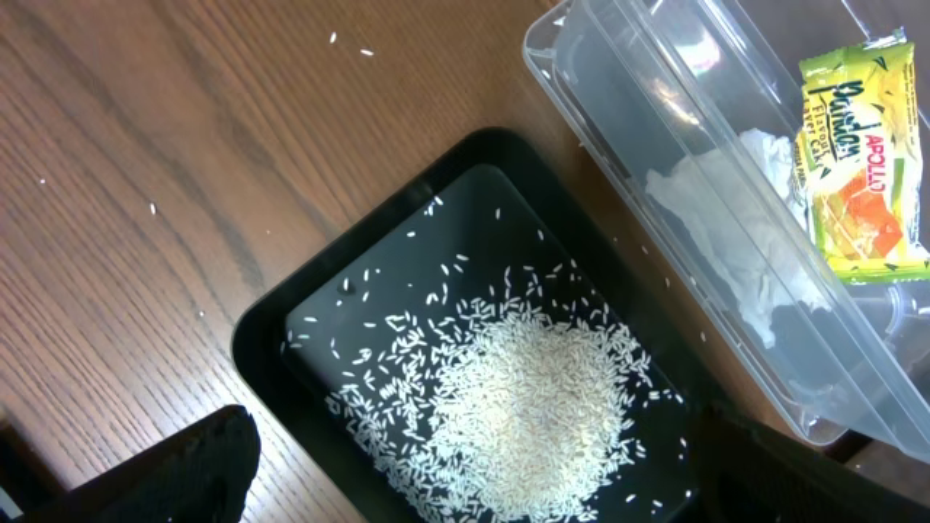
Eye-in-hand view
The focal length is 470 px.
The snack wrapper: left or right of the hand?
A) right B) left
A
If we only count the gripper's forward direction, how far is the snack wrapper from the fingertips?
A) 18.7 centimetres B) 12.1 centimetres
A
